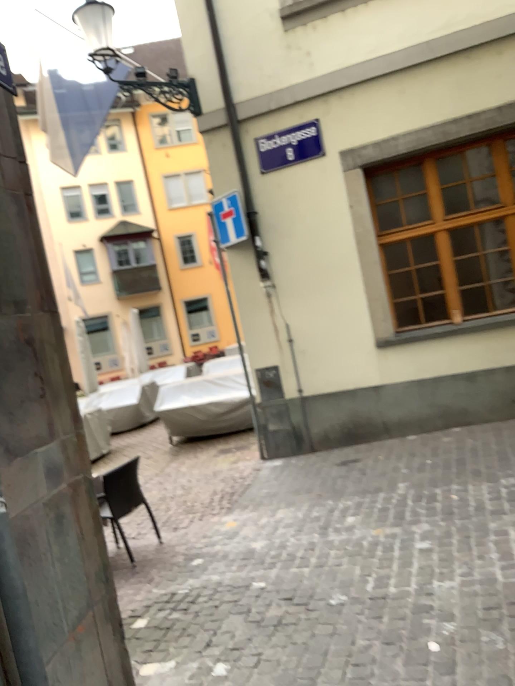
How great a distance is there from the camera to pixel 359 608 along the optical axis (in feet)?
10.0

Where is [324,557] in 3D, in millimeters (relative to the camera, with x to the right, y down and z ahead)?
(437, 1432, 3824)

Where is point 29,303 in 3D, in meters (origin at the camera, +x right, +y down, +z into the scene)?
(-0.93, -0.16, 2.35)

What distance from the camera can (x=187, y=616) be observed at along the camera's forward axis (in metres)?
3.45

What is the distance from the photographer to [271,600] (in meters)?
3.38

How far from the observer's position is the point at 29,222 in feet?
7.96

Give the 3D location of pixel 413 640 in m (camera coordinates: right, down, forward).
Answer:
(0.71, 1.38, 2.66)

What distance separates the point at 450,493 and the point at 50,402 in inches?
128

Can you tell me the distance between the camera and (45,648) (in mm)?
2027

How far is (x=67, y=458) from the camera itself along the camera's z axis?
2395mm

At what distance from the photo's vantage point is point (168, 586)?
13.1ft

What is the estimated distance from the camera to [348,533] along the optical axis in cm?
414

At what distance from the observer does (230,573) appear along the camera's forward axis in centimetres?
393

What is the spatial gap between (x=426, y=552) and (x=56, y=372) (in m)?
2.46
